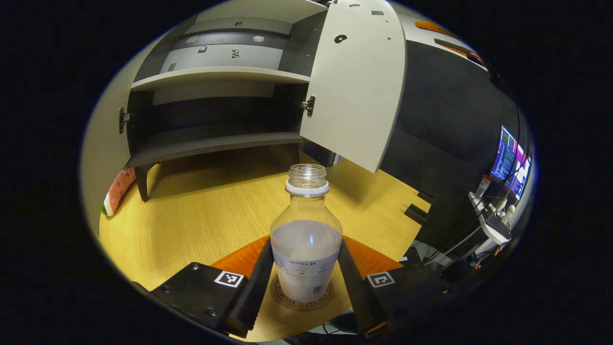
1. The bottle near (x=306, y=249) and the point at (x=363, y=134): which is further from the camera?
It would be the point at (x=363, y=134).
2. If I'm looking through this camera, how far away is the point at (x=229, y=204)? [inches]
The depth is 10.3 in.
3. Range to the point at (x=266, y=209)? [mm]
About 271 mm.
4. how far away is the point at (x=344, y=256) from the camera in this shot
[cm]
The point at (x=344, y=256) sits about 11.1 cm away.
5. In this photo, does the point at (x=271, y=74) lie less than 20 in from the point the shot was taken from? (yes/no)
Yes.
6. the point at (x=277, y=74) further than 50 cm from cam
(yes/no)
No.
